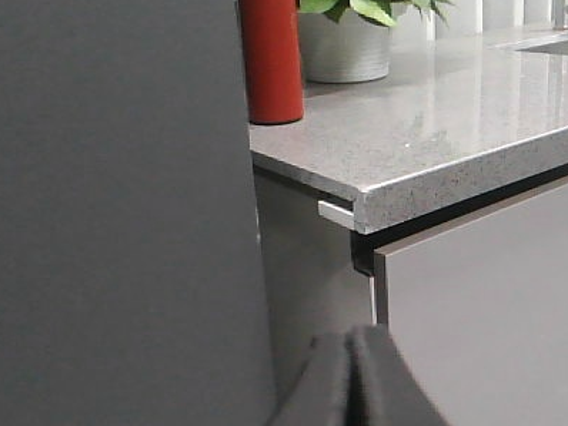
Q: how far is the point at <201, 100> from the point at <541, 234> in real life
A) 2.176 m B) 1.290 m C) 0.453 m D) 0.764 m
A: C) 0.453 m
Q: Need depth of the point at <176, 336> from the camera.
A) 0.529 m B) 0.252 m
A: A) 0.529 m
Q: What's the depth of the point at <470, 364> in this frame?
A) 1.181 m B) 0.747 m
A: B) 0.747 m
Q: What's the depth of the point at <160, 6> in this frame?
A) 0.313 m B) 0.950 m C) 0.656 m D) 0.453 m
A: D) 0.453 m
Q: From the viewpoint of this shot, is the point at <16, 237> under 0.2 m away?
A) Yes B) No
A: B) No
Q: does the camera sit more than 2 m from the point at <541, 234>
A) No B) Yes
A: A) No
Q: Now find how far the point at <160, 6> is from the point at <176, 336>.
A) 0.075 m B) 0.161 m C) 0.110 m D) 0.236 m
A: D) 0.236 m
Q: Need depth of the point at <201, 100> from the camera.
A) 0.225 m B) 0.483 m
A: B) 0.483 m
